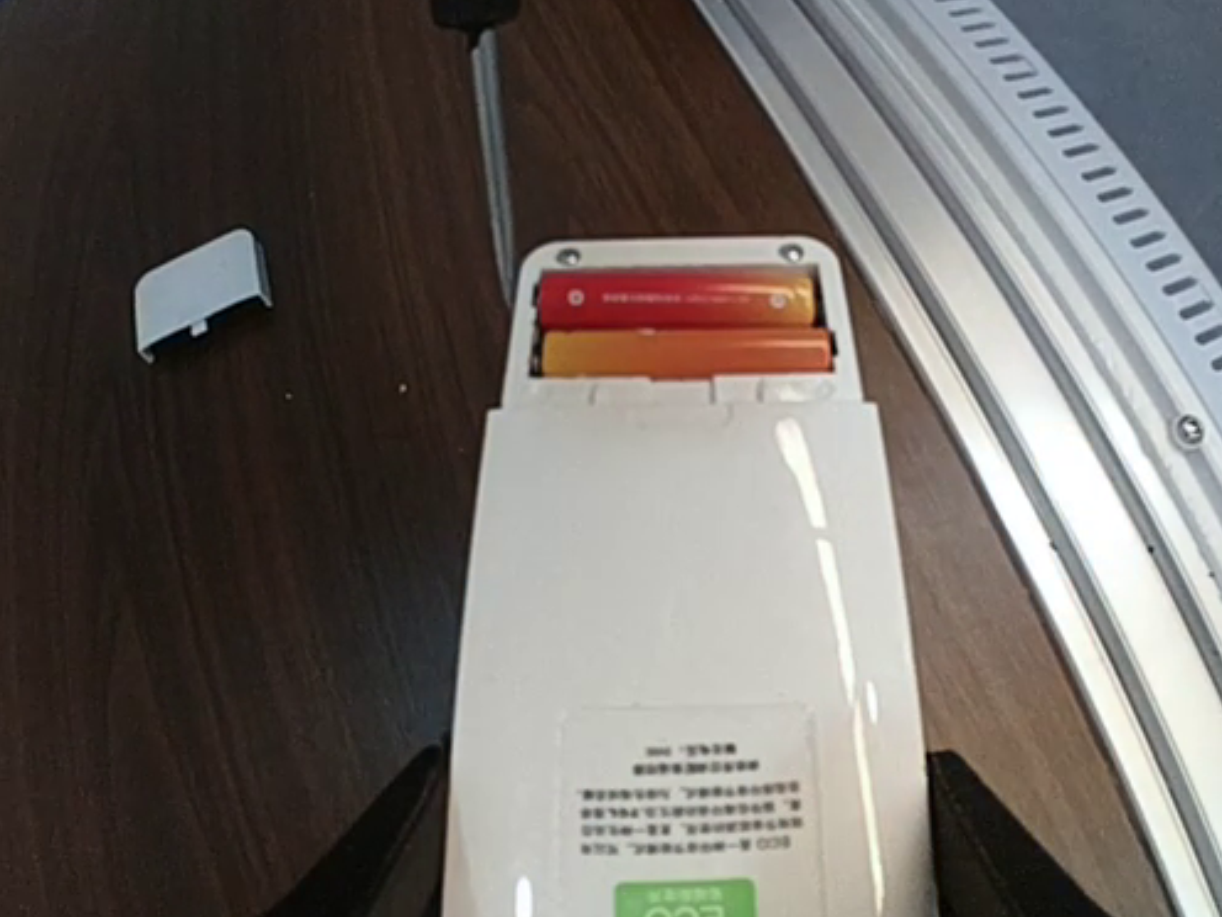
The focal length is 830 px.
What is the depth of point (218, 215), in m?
0.297
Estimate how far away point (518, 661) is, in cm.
9.2
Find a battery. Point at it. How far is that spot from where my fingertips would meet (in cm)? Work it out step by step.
Where the fingertips would meet: pixel (690, 797), depth ≈ 9.3 cm
Battery: pixel (614, 299), depth ≈ 12.6 cm
Ahead = object depth - fingertip depth = 12.6 - 9.3 = 3.3 cm
Right of the fingertips ≈ -1.1 cm
Down from the fingertips ≈ -6.3 cm
Straight-line distance = √(ahead² + right² + down²) = √(3.3² + (-1.1)² + (-6.3)²) = 7.2 cm
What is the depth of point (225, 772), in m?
0.200
